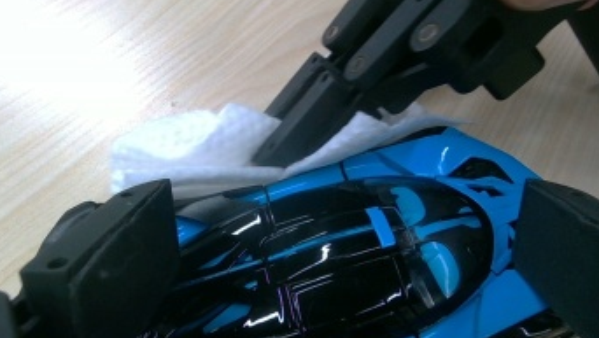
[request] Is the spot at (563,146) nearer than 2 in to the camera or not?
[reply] no
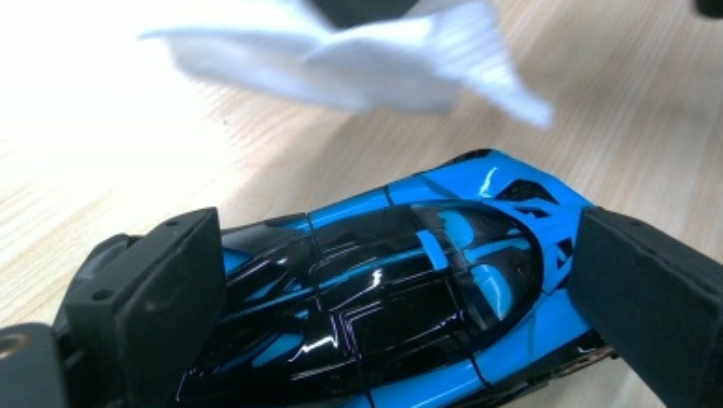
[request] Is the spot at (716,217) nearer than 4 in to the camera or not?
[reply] no
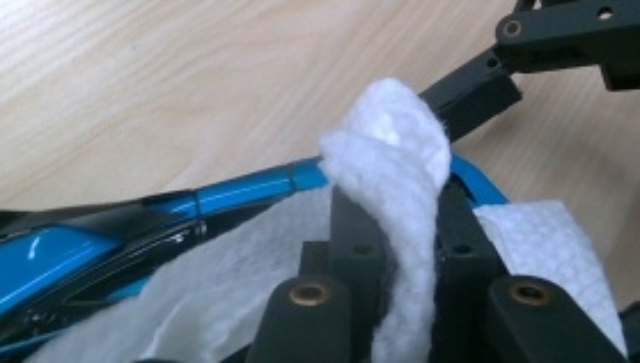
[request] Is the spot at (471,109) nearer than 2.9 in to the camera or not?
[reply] no
